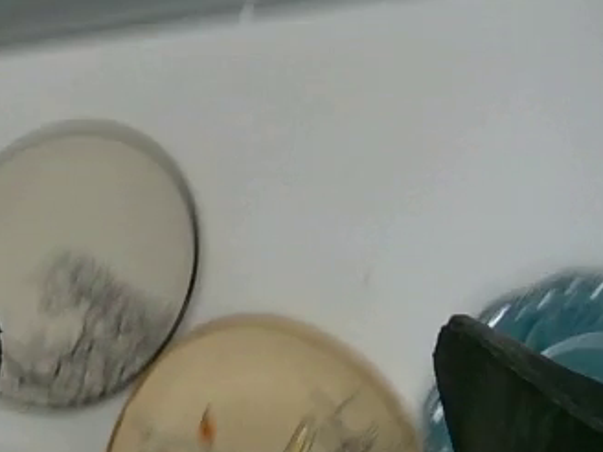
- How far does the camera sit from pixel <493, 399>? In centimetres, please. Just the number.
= 12.2
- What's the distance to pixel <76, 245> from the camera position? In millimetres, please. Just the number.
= 534
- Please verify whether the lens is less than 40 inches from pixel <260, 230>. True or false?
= true
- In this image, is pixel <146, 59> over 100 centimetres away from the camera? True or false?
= false
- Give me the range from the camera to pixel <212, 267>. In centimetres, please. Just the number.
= 50.7
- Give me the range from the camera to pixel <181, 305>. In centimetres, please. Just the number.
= 49.8
